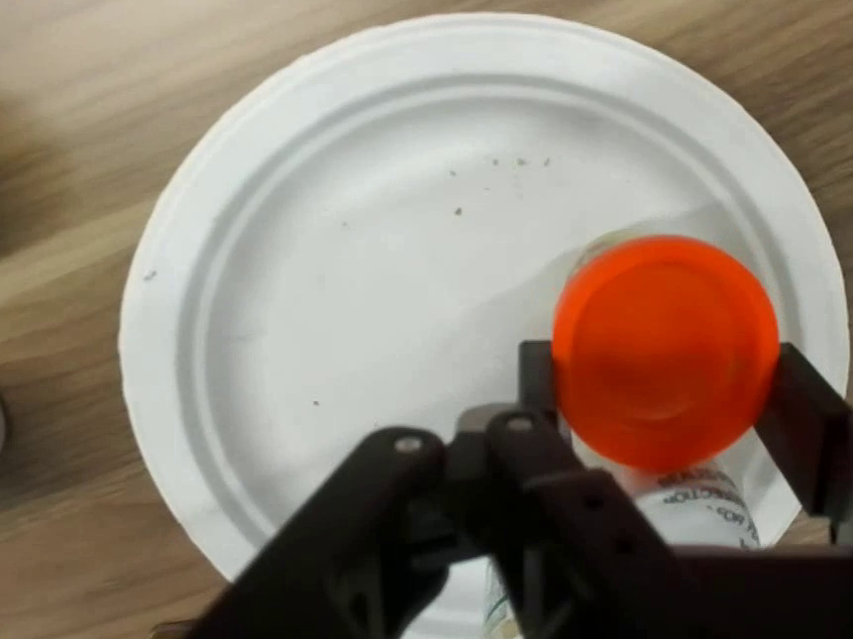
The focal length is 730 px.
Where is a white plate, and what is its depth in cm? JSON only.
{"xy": [388, 201], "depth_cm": 22.0}
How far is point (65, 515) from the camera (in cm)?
25.4
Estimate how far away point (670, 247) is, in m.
0.154
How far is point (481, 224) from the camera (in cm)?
22.4
